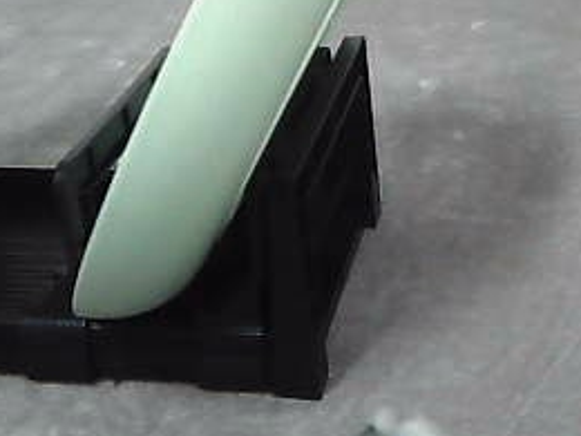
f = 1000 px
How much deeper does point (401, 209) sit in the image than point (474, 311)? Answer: Approximately 67 mm.
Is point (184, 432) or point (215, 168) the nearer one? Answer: Point (215, 168).
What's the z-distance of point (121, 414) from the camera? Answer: Approximately 332 mm.
